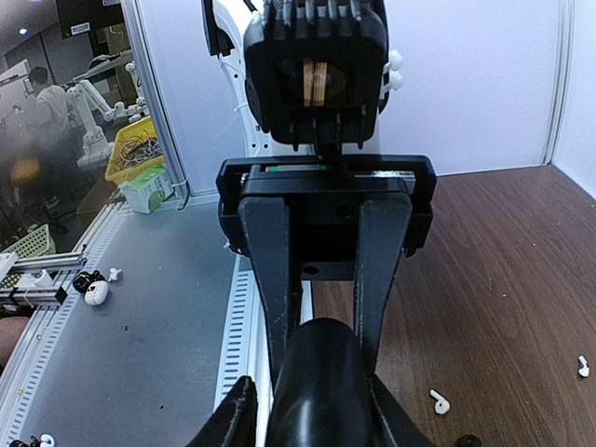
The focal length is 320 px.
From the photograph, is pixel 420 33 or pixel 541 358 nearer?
pixel 541 358

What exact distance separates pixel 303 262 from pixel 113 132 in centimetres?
124.3

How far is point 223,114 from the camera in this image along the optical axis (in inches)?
25.66

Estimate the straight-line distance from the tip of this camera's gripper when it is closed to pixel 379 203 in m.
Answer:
0.073

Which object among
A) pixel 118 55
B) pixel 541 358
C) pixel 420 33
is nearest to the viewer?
pixel 541 358

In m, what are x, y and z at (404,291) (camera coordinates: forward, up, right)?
(0.443, -0.104, 0.151)

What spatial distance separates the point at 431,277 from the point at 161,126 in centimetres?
62.8

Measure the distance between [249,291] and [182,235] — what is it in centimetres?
23.8

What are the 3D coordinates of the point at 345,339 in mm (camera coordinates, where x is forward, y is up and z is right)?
(84, -33, 12)

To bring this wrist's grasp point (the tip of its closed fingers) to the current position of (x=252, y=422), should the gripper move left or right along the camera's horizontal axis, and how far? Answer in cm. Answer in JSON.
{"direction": "left", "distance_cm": 1.7}

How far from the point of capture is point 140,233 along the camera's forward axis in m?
0.661

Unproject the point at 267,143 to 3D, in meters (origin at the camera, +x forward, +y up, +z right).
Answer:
(0.439, 0.110, -0.049)

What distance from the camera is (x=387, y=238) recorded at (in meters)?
0.113

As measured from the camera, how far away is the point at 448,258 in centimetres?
48.3

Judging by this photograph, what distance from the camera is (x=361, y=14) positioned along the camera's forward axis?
61 mm

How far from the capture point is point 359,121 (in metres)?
0.094

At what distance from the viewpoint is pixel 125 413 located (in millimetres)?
321

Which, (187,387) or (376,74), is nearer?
(376,74)

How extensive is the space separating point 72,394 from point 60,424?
2.08 inches

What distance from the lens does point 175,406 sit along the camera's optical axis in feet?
1.086

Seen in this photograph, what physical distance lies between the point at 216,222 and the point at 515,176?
71.8cm

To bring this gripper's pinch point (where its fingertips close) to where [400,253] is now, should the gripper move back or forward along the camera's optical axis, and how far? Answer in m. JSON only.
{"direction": "forward", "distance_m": 0.020}

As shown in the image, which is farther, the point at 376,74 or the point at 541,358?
the point at 541,358

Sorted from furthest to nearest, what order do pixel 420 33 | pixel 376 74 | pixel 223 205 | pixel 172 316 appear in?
pixel 420 33
pixel 172 316
pixel 223 205
pixel 376 74

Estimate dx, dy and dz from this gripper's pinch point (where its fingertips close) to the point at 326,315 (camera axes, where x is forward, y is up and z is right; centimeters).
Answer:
(33.9, -7.7, 3.2)

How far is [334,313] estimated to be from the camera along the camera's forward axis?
431 mm

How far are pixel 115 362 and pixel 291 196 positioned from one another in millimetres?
440
